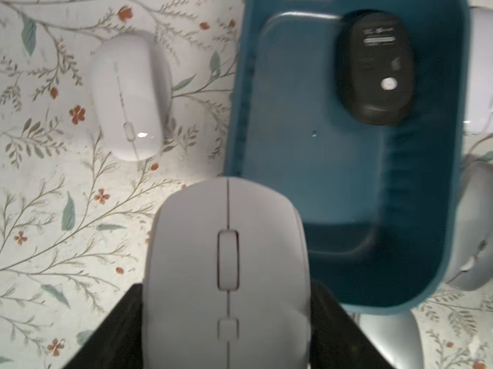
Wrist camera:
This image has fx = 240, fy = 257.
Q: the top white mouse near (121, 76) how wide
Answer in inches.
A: 2.2
